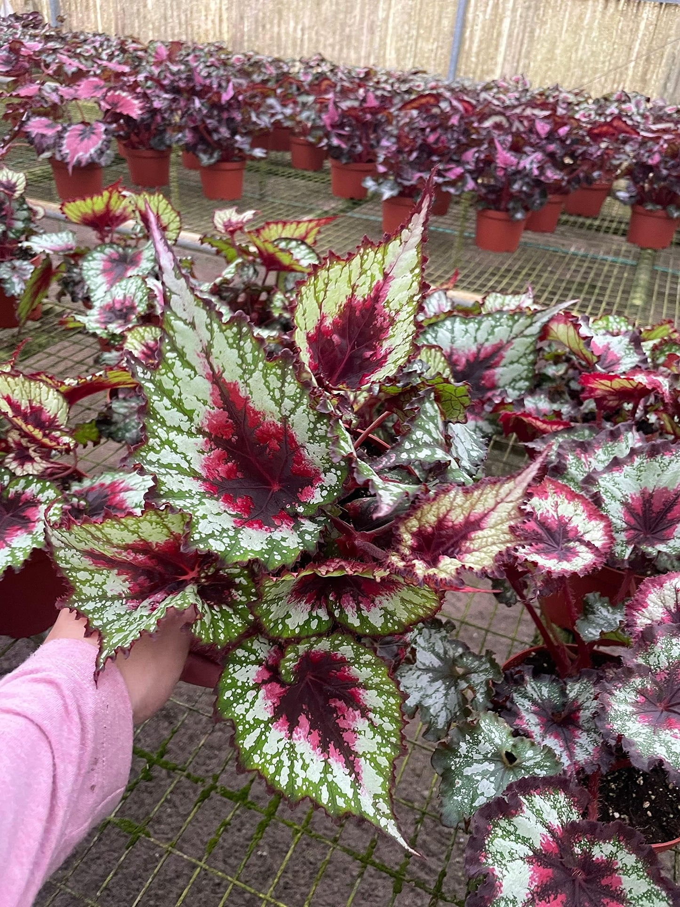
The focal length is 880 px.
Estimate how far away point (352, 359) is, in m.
0.528
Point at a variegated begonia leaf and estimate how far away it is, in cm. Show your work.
Location: (231, 433)
Edge pixels: (149, 215), (288, 560)
Apparent size = √((288 - 149)² + (560 - 215)²) = 372 px
Real size ≈ 20.0 cm
Distance = focal length × real size / apparent size = 880 × 20.0 / 372 = 47.3 cm
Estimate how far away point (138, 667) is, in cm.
56.9
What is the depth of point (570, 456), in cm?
70.1
